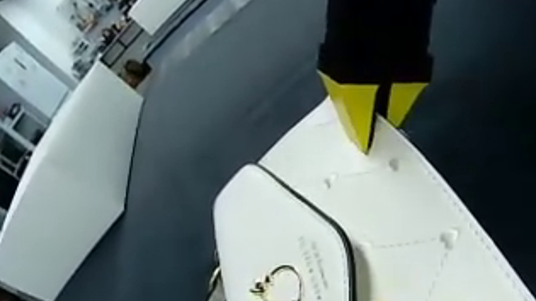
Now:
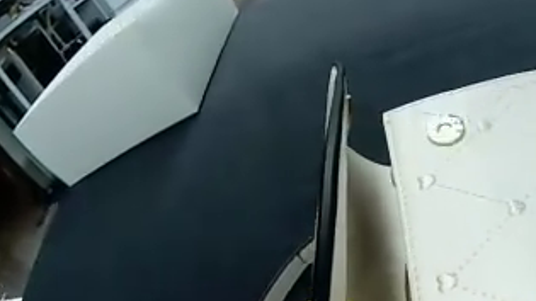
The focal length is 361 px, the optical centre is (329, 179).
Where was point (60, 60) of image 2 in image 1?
[15, 182]
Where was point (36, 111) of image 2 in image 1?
[3, 243]
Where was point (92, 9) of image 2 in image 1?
[30, 122]
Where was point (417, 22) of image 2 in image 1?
[274, 66]
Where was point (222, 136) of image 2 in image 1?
[145, 228]
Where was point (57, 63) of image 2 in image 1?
[13, 186]
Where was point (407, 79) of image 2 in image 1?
[267, 129]
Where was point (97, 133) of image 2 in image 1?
[55, 253]
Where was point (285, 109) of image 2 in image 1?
[184, 189]
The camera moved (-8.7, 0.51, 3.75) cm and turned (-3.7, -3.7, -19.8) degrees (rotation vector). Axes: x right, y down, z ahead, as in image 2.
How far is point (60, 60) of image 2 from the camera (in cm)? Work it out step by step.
Same point in image 1: (15, 182)
Lens distortion: too large to triangulate
Depth ≈ 289.6 cm
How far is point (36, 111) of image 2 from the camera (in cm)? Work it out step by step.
Same point in image 1: (3, 243)
Lens distortion: too large to triangulate
Depth ≈ 39.9 cm
